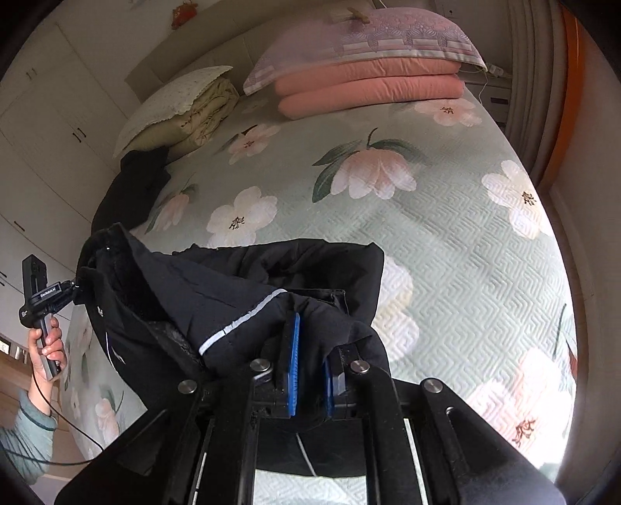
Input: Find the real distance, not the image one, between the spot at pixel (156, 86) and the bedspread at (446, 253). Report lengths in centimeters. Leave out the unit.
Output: 181.7
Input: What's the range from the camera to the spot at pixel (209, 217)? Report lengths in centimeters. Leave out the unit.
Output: 61.2
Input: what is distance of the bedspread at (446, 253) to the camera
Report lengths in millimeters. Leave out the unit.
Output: 359
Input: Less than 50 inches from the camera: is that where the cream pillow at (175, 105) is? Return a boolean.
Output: true
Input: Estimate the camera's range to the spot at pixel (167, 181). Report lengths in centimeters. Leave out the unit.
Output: 81.3
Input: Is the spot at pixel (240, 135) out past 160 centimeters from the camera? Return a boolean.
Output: false
